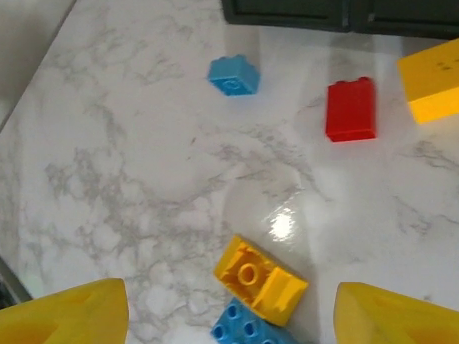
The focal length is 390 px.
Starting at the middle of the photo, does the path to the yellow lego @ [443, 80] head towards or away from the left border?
away from

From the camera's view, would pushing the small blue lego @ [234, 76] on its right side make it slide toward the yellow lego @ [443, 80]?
no

